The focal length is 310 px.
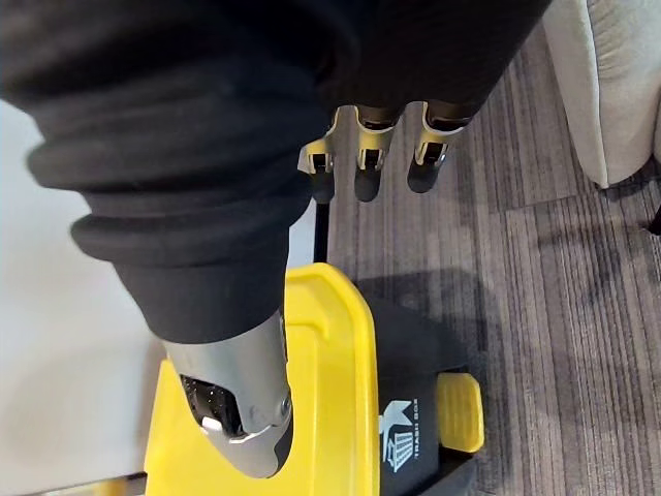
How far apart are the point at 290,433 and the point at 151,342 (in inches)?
20.27

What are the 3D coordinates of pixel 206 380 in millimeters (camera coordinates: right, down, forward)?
(-26, 27, 69)

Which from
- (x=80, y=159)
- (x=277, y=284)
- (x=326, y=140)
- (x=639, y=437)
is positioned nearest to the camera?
(x=80, y=159)

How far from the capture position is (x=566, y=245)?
0.508 m

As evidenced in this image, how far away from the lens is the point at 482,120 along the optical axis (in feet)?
2.114

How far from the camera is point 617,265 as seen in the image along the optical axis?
0.463m

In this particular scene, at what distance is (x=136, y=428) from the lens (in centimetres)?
47.5

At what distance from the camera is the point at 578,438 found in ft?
1.441

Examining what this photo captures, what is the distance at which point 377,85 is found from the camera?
0.082m

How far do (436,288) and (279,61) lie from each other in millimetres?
624

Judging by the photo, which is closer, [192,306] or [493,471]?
[192,306]

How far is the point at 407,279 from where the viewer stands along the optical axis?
665mm

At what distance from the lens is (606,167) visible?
0.441 m

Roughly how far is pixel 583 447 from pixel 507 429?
0.095 meters

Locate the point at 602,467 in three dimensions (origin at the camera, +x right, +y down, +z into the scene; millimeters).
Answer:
(383, 284, 416)

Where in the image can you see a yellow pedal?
(462,410)

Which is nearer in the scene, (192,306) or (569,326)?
(192,306)
